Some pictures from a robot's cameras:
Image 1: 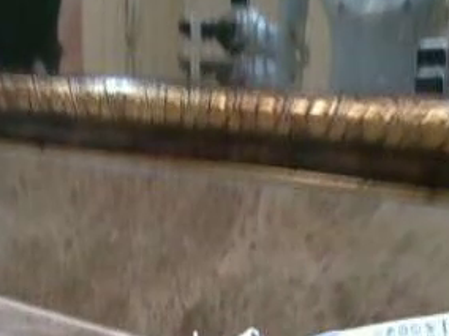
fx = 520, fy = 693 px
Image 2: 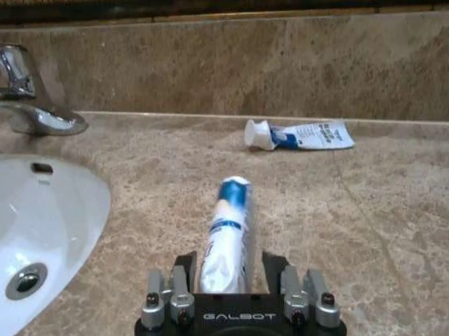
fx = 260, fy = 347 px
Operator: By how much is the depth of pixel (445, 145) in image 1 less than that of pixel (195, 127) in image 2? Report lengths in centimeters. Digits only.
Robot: 10.0
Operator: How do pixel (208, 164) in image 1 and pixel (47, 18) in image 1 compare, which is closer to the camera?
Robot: pixel (208, 164) in image 1
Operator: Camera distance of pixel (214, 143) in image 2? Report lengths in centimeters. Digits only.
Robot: 41.2
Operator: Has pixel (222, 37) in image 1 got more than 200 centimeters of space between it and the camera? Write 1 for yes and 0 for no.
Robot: 0
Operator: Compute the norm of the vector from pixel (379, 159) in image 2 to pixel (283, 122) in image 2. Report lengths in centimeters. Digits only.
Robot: 15.2
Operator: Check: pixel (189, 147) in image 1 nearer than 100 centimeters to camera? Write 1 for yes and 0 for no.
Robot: 1
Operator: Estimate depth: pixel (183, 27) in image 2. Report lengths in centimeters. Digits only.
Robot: 44.1
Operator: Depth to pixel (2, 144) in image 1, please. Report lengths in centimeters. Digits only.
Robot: 51.4
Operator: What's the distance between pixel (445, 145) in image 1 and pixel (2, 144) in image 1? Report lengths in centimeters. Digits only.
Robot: 40.9
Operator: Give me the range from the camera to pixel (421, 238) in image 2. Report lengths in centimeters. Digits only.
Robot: 25.2
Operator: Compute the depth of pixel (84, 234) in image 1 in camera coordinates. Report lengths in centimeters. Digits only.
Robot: 48.2
